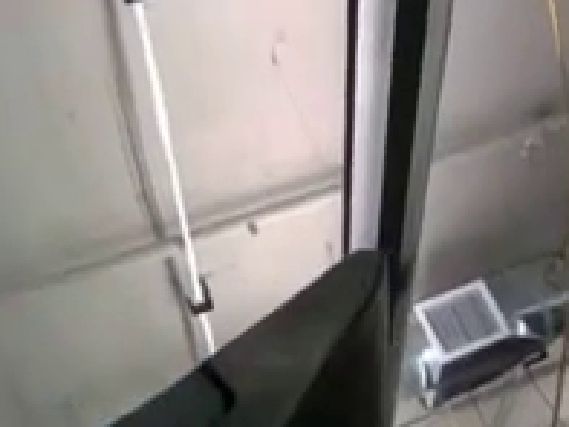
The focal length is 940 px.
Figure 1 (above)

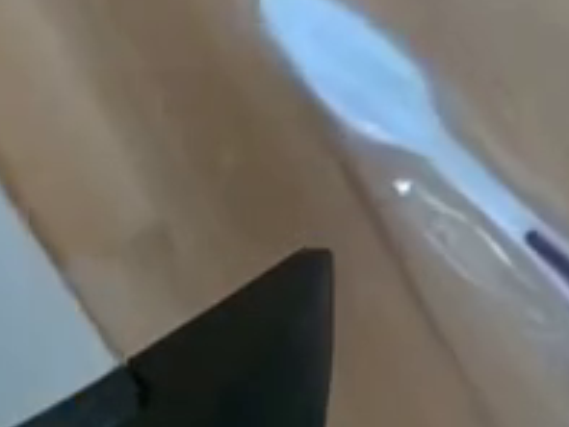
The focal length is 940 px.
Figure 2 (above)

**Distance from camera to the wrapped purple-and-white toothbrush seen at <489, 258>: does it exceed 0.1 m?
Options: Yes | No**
Yes

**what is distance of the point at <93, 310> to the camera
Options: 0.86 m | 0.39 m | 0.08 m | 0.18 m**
0.18 m

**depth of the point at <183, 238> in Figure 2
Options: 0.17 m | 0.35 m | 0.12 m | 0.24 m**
0.17 m

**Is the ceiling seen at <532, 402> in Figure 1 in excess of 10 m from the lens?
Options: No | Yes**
No

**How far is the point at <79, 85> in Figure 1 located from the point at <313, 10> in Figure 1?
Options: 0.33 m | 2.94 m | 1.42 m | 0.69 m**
0.69 m

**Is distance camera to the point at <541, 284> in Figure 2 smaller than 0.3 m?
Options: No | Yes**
Yes

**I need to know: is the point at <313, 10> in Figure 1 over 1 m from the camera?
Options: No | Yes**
Yes

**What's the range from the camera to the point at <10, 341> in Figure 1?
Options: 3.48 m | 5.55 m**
3.48 m

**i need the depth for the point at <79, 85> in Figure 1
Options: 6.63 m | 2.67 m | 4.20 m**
2.67 m

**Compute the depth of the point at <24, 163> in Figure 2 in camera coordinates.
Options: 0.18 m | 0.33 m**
0.18 m

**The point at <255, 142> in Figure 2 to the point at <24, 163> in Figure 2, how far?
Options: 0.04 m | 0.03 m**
0.04 m

